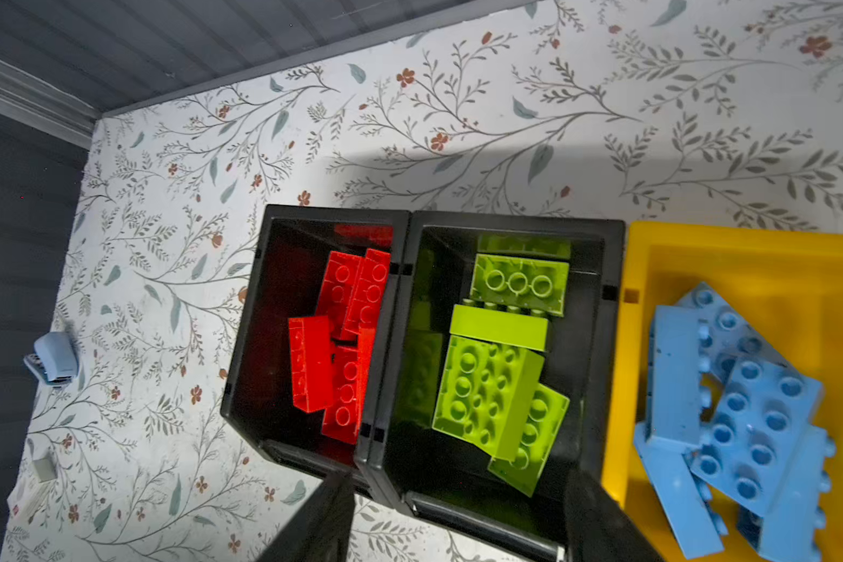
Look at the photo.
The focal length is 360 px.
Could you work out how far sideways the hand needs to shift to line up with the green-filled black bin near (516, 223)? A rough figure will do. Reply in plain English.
Just about 27 mm right.
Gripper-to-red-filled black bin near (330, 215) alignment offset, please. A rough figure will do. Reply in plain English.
90 mm left and 19 mm up.
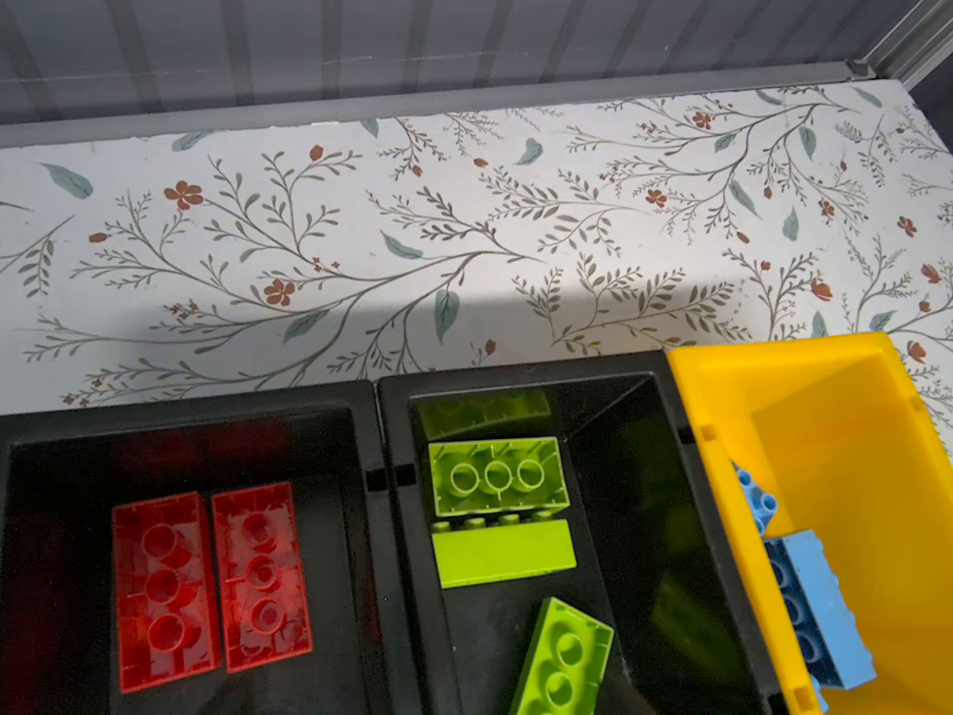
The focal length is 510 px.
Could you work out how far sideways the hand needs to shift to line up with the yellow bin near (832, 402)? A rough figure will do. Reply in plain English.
Just about 198 mm right.
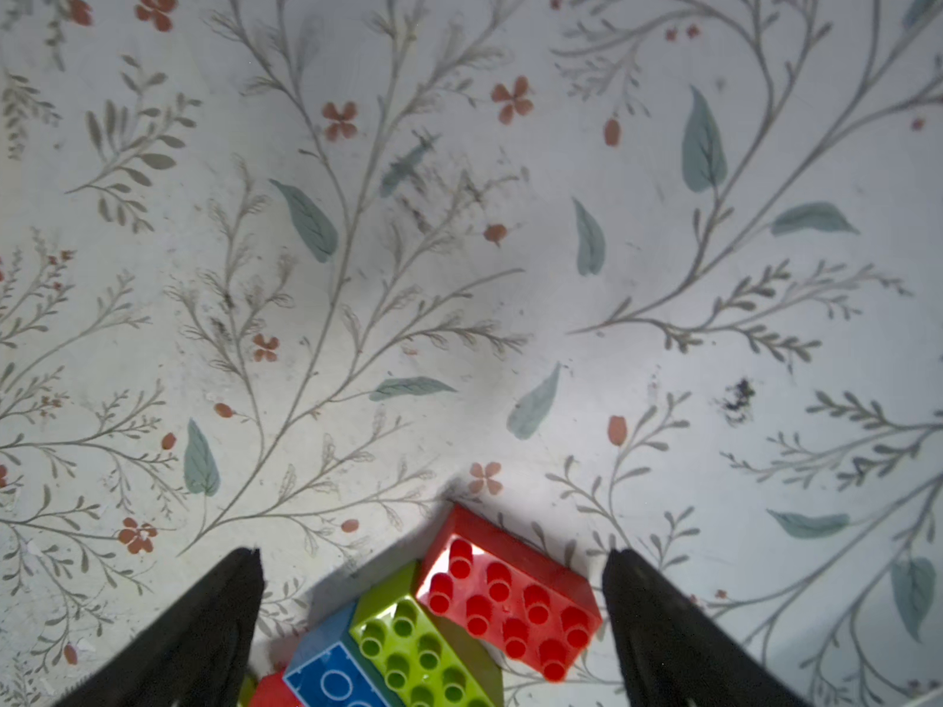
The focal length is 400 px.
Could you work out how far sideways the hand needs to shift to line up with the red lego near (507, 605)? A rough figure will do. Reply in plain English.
Just about 26 mm right.
